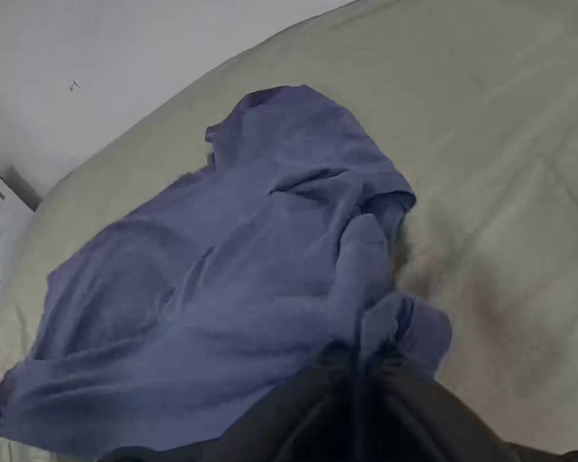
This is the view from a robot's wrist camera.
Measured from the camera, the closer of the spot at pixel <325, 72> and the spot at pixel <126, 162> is the spot at pixel <325, 72>.
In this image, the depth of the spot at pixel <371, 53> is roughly 43.3 cm.
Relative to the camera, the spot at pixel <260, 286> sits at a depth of 22.7 cm.
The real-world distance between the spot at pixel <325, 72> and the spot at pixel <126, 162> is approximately 52.3 cm.
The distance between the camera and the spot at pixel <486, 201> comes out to 20.1 cm.
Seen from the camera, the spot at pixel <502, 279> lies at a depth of 16.7 cm.
